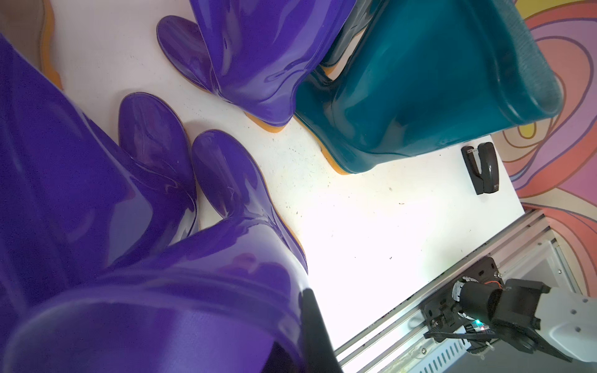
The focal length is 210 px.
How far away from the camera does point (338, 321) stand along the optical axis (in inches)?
13.95

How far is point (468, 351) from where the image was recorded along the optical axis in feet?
1.319

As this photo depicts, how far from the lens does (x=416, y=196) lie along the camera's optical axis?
0.426 m

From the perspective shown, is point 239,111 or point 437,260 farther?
point 437,260

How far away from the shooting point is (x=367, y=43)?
0.708ft

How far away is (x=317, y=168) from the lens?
0.384 meters

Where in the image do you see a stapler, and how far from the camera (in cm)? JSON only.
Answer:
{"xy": [481, 168], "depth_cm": 44.2}

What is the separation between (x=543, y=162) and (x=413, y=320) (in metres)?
0.452

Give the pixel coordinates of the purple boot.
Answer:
(162, 306)

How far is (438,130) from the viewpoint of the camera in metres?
0.203

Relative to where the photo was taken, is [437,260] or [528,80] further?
[437,260]

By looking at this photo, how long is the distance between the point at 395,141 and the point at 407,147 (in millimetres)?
16

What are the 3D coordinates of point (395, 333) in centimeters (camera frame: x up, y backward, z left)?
(-25.4, -37.6, -17.3)

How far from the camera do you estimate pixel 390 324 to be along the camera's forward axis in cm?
37.6

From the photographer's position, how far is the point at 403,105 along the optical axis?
226 millimetres

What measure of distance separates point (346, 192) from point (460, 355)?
14.42 inches

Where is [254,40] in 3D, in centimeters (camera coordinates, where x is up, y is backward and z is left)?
(12.2, -19.0, 4.1)

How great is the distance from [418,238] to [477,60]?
0.330 m

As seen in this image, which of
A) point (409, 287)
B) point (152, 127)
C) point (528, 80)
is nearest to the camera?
point (528, 80)
